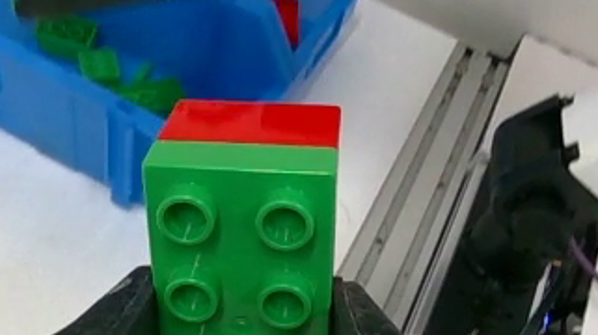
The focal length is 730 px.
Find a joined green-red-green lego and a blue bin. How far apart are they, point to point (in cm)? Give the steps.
Joined green-red-green lego: pixel (241, 213), depth ≈ 12.0 cm
Blue bin: pixel (220, 40), depth ≈ 58.6 cm
Offset across the image ≈ 14.2 cm
Depth offset = 58.6 - 12.0 = 46.6 cm
Total distance = √(offset across the image² + depth offset²) = √(14.2² + 46.6²) = 48.7 cm
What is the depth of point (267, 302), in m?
0.13
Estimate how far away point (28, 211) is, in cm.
54.5
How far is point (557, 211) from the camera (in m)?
0.48
